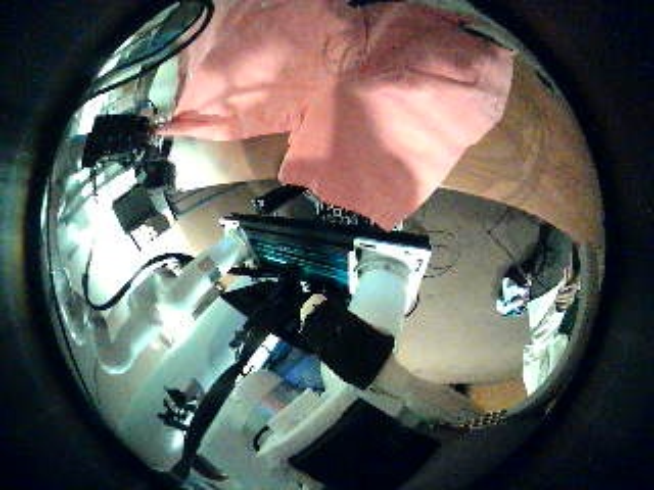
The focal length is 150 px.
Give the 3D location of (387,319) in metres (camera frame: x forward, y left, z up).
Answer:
(0.178, -0.086, -0.103)

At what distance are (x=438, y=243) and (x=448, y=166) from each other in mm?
965

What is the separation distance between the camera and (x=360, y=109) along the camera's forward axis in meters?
0.111

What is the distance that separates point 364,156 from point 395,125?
4.2cm

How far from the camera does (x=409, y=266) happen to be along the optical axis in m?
0.237

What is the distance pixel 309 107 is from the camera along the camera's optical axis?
0.128 m

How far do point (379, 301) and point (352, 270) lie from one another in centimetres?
11.1

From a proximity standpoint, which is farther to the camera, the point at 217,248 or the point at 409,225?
the point at 409,225

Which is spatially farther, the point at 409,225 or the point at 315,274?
the point at 409,225

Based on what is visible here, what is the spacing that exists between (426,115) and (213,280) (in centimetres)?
54.4

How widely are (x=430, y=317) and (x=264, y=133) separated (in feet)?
5.842

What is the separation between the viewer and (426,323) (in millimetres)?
1275

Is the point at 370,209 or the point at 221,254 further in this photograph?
the point at 221,254

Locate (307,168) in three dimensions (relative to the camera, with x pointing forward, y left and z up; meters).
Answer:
(0.171, 0.016, 0.085)

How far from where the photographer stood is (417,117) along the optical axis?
0.308 feet

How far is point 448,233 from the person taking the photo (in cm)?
76.5

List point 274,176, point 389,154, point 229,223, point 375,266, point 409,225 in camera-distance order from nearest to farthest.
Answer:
1. point 389,154
2. point 274,176
3. point 375,266
4. point 229,223
5. point 409,225

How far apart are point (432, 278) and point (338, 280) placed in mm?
1035

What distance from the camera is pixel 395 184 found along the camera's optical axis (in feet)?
0.470

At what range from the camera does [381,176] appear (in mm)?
145

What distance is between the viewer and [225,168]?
9.82 inches

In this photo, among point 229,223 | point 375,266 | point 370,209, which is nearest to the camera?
point 370,209

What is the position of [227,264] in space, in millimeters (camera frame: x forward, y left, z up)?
(418, 282, -71)
